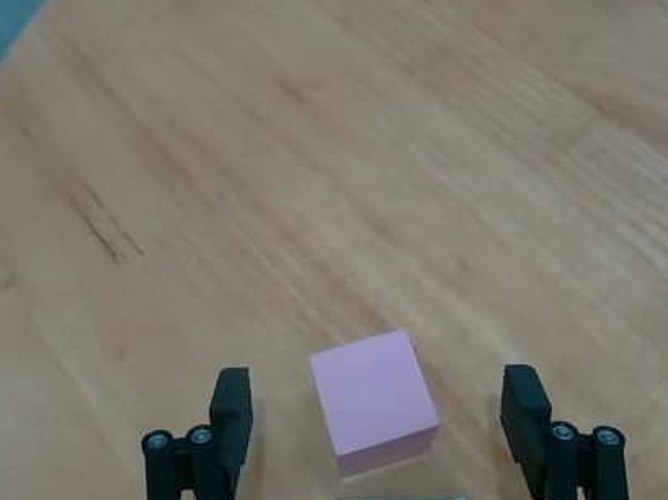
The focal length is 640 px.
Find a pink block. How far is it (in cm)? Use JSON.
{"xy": [376, 399], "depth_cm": 17.6}
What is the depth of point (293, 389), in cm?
20.9
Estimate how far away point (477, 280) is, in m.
0.23
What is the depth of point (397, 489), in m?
0.19
